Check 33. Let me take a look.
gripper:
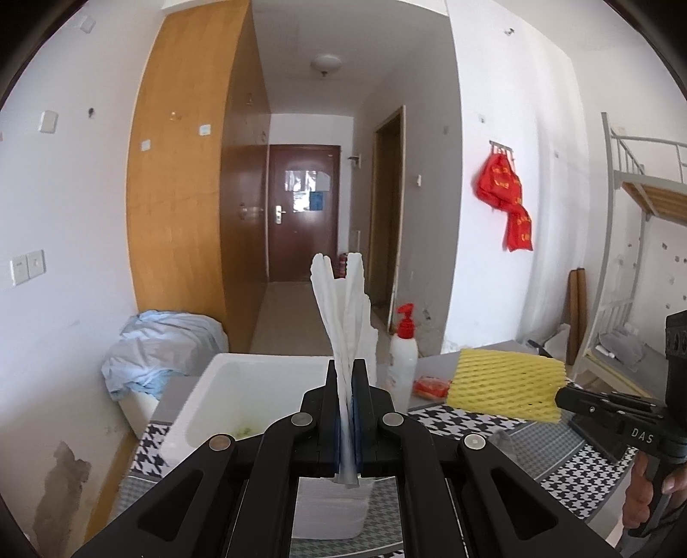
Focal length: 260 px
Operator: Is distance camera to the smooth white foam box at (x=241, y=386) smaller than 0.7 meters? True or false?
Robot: true
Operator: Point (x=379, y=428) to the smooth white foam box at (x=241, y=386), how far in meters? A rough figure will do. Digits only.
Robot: 0.3
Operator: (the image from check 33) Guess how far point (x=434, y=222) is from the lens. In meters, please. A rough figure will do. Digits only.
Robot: 1.6
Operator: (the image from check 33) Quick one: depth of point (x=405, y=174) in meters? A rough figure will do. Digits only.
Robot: 1.9
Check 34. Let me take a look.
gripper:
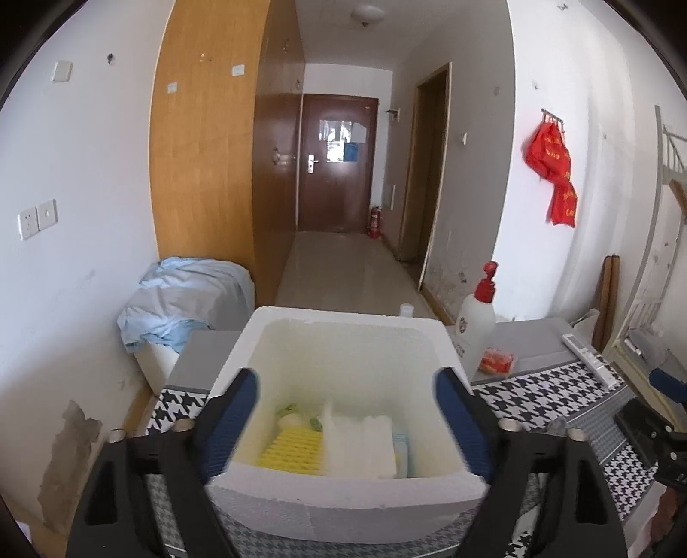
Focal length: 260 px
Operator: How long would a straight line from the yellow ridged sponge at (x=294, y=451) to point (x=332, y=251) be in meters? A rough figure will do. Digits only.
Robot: 3.0
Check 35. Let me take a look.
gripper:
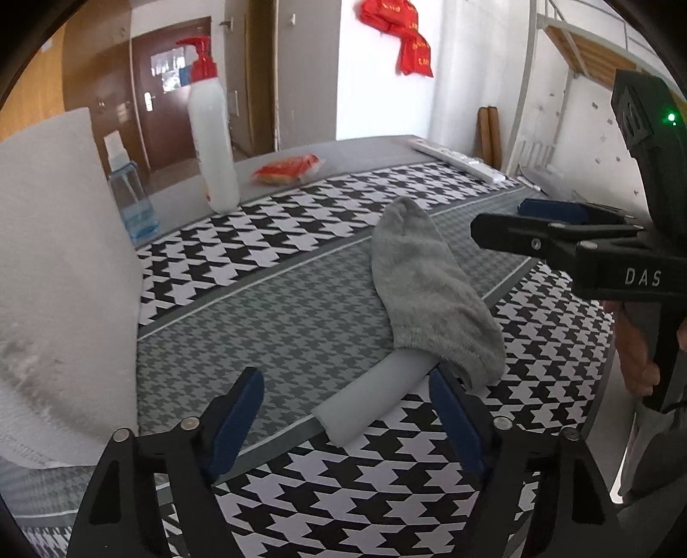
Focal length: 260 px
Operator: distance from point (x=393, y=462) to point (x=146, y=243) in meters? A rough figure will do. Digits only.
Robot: 0.3
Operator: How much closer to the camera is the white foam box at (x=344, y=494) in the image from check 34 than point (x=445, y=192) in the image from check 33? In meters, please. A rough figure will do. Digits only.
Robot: 1.3
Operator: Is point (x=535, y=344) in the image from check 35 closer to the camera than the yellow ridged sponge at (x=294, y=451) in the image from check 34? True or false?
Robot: true
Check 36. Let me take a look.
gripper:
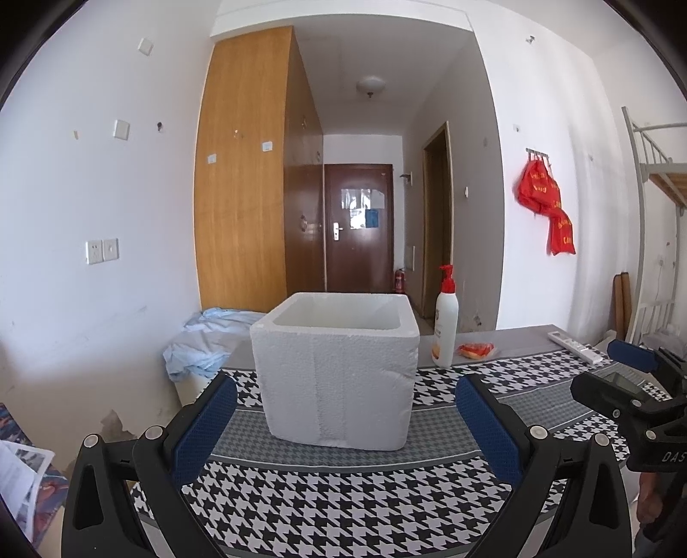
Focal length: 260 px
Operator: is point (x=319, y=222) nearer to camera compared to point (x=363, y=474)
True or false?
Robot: false
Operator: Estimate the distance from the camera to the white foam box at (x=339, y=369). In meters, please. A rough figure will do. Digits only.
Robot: 0.3
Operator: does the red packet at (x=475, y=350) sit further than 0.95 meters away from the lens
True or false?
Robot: false
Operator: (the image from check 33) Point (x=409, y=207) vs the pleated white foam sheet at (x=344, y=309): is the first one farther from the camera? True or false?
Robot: true
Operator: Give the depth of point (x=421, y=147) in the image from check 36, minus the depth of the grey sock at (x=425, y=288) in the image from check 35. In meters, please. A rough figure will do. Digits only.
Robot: 2.5
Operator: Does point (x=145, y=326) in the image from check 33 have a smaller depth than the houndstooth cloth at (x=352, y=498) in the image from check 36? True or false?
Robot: false
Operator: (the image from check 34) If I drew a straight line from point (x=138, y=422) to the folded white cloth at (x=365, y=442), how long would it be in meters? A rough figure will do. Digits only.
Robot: 1.3
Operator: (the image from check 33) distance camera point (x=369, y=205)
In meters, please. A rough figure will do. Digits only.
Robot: 2.8
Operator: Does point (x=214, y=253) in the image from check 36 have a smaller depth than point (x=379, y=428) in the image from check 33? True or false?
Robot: false
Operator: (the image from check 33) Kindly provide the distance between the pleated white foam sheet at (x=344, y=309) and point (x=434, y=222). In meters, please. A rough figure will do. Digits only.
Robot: 1.7
